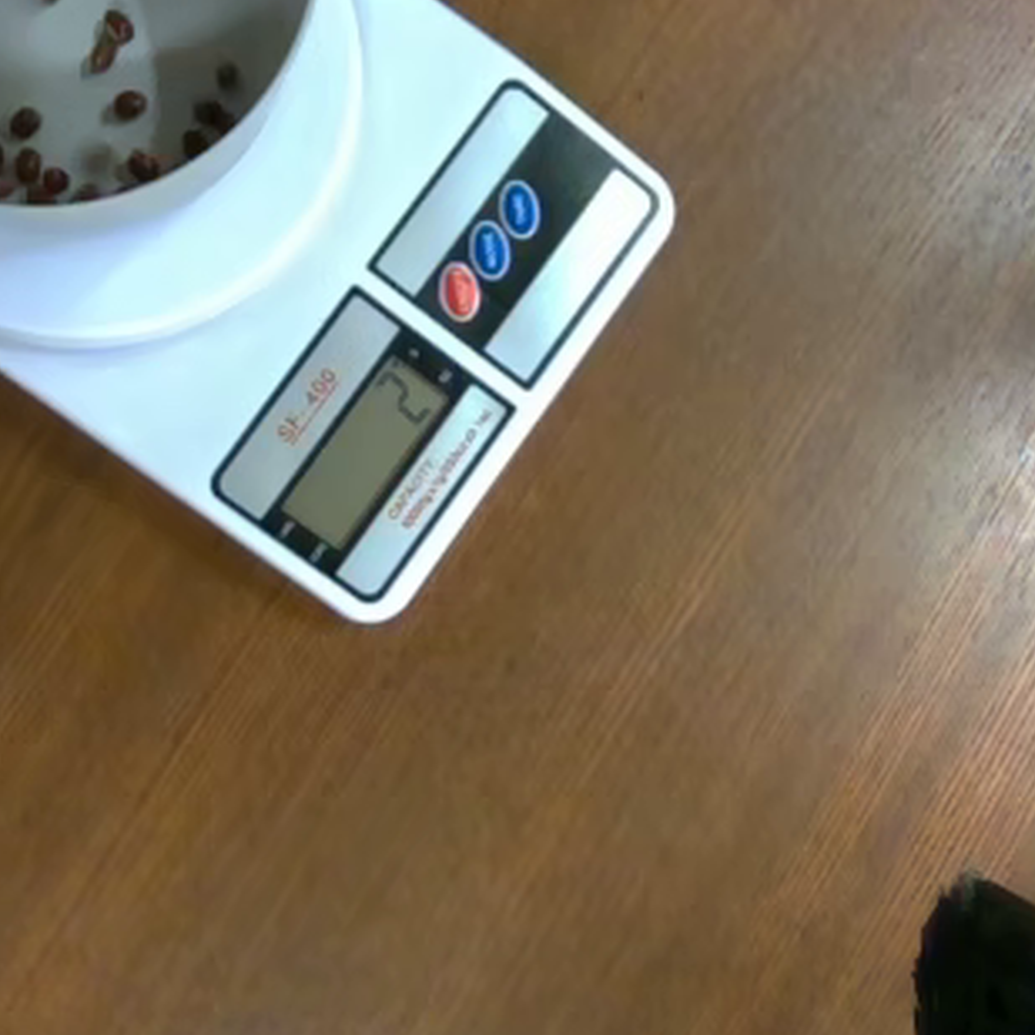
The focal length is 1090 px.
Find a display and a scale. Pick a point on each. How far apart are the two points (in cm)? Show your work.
Display: at (403, 403), depth ≈ 29.8 cm
Scale: at (313, 343), depth ≈ 29.3 cm
Gap in the image plane ≈ 2.9 cm
Depth gap = 29.8 - 29.3 = 0.5 cm
Distance = √(gap in the image plane² + depth gap²) = √(2.9² + 0.5²) = 2.9 cm
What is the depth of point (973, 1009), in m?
0.091
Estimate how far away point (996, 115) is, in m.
0.334
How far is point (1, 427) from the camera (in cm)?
30.9
